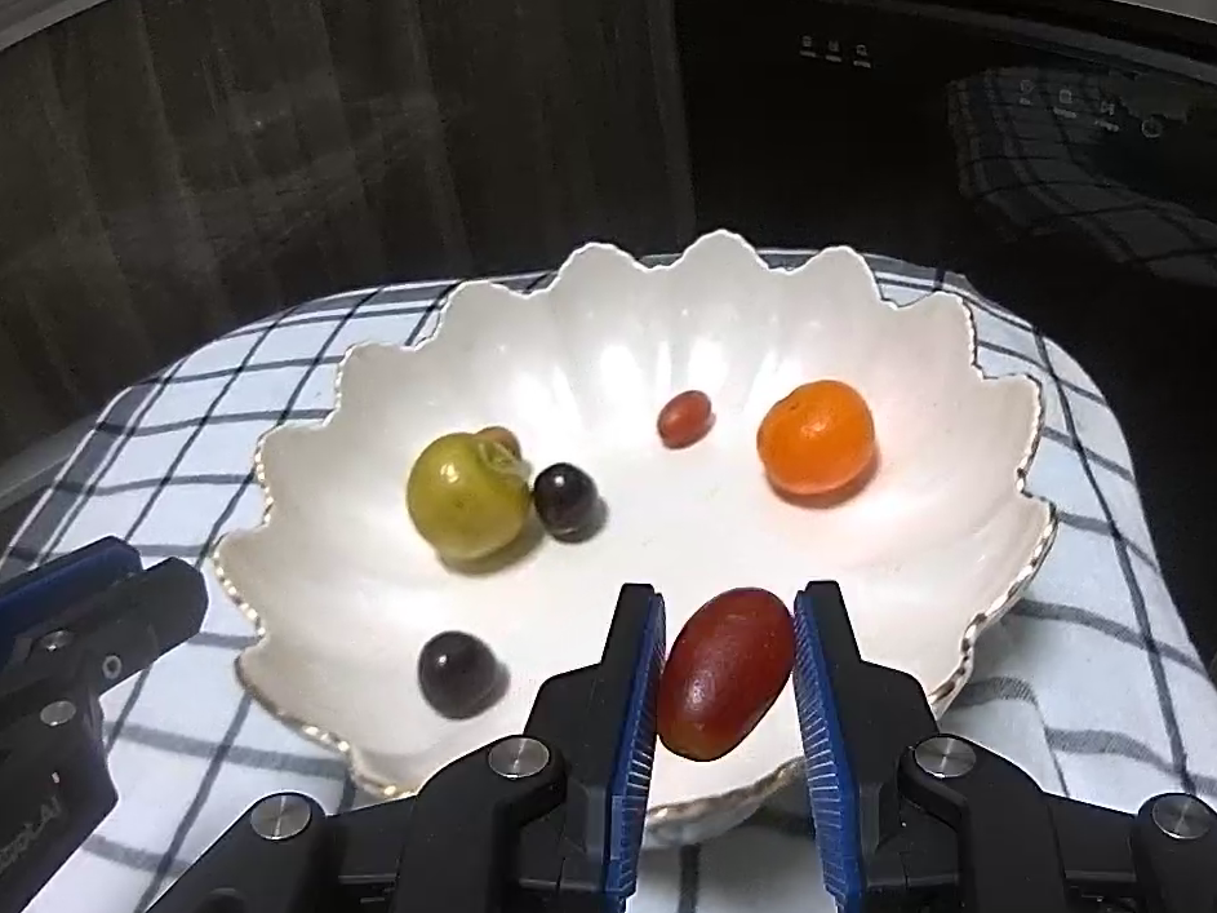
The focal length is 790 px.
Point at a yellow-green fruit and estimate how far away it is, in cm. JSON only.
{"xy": [467, 490], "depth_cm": 27.8}
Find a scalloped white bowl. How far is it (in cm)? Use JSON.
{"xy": [941, 541], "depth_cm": 26.4}
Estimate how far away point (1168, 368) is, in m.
0.424
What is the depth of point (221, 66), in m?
0.476
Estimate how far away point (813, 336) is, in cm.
34.9
